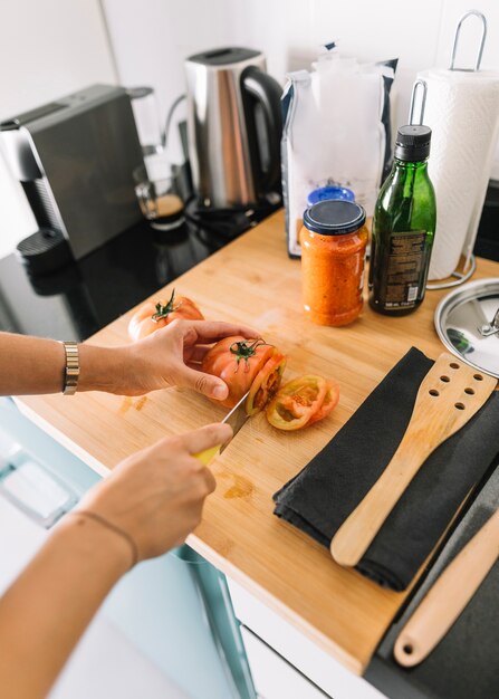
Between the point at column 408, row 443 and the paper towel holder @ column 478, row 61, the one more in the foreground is the point at column 408, row 443.
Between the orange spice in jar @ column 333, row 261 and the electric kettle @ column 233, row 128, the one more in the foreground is the orange spice in jar.
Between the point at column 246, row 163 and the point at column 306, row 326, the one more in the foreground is the point at column 306, row 326.
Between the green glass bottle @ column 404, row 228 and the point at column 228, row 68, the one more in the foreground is the green glass bottle @ column 404, row 228.
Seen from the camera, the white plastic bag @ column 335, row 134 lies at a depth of 93 centimetres.
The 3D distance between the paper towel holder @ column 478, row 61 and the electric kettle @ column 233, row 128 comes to 34 centimetres.
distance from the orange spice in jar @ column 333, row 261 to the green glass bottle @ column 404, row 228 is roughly 9 centimetres
